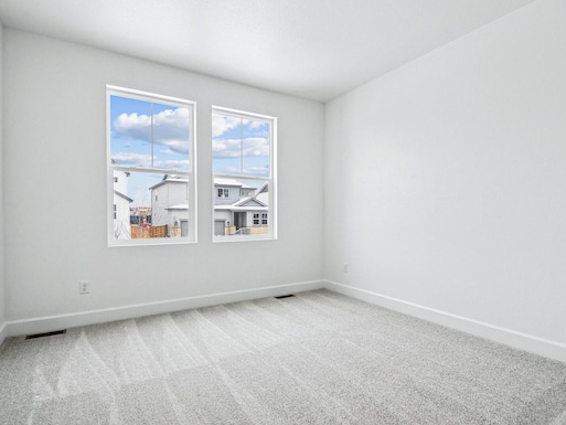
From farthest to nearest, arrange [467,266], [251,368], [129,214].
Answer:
[129,214] > [467,266] > [251,368]

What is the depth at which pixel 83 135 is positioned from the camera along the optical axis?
3.40 metres

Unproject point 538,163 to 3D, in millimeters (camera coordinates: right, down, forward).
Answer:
(1997, -377, 2452)

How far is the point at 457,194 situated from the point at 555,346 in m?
1.42

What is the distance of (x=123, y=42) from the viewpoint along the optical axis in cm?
333

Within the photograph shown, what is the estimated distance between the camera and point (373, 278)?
4.02m

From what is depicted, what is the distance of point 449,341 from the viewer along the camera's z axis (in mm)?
2730

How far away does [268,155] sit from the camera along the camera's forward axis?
15.1 ft

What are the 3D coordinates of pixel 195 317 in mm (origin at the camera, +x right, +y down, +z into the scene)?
(-908, 1106, 3555)

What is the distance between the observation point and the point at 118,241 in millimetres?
3602

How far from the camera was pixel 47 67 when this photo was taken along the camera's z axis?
10.7ft

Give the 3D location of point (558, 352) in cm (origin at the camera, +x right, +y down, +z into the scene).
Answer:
(204, 104, 231)

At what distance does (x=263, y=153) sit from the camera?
14.9 ft

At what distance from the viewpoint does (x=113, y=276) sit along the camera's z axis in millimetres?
3509

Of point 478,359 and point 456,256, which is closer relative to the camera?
point 478,359

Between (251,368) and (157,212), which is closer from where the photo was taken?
(251,368)

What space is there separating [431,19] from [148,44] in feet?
8.71

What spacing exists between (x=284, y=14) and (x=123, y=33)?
5.00ft

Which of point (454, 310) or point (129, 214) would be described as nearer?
point (454, 310)

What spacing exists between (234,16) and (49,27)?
5.53ft

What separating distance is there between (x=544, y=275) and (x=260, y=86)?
367cm

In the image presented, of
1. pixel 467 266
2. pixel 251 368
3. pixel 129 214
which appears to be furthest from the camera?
pixel 129 214

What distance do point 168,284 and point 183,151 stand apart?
5.00ft
